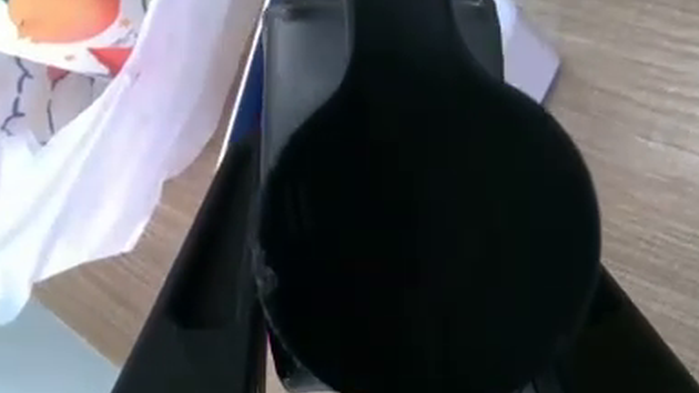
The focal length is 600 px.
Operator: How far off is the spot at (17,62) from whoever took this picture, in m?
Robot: 0.324 m
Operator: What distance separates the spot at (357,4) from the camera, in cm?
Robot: 6.8 cm
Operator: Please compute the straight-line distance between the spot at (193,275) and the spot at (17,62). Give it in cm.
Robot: 30.0 cm
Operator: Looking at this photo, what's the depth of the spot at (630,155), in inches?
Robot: 8.6 in
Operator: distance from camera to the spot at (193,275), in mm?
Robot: 89 mm
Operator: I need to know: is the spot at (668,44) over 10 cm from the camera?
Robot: yep
